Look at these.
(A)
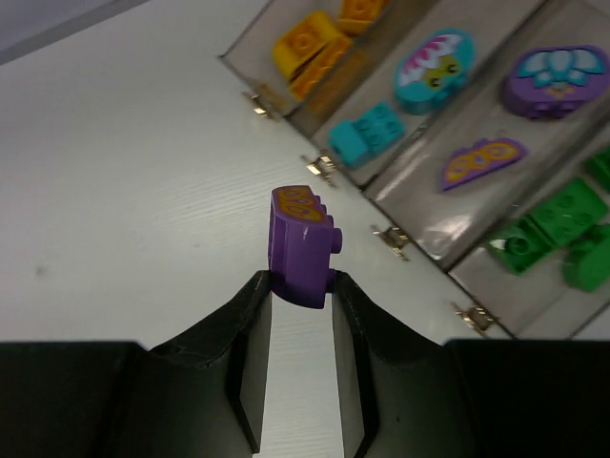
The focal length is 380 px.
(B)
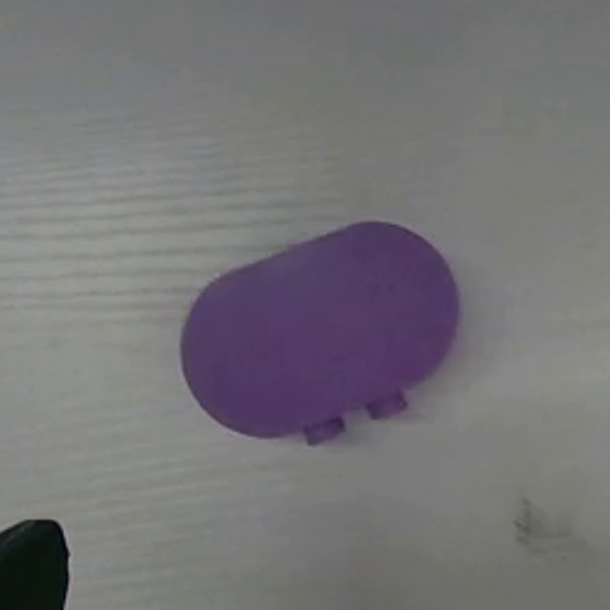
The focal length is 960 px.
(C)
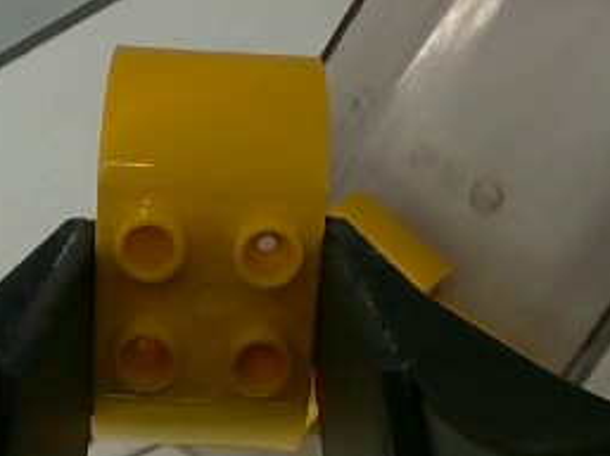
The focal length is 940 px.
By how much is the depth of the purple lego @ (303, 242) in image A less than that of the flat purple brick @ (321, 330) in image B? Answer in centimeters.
8 cm.

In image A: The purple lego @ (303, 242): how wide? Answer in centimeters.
3 cm.

